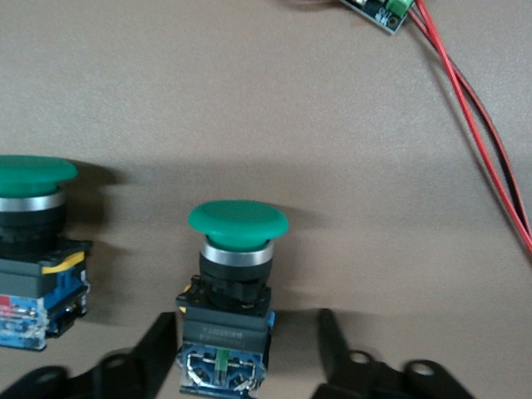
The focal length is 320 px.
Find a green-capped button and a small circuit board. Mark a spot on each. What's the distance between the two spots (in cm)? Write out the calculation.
Green-capped button: at (238, 226), depth ≈ 11.7 cm
Small circuit board: at (388, 14), depth ≈ 12.5 cm
Difference in the image plane ≈ 10.0 cm
Depth difference = 12.5 - 11.7 = 0.8 cm
Distance = √(difference in the image plane² + depth difference²) = √(10.0² + 0.8²) = 10.0 cm
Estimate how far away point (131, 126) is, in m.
0.143
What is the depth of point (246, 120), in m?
0.139
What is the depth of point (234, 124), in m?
0.139
